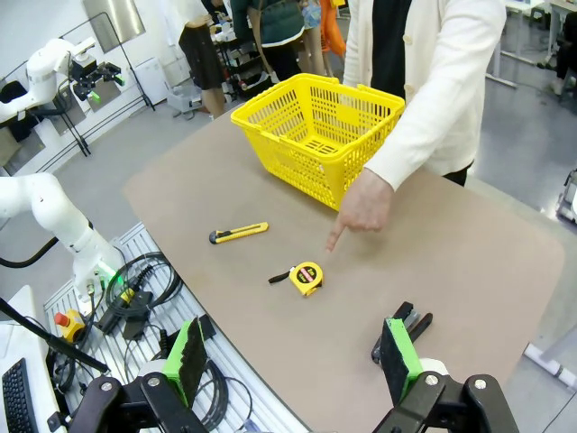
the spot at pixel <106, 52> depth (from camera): 3.17 m
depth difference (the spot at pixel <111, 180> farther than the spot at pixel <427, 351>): 2.40 m
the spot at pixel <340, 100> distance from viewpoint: 0.78 m
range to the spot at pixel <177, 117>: 3.41 m
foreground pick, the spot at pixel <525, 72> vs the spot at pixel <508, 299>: The spot at pixel <508, 299>
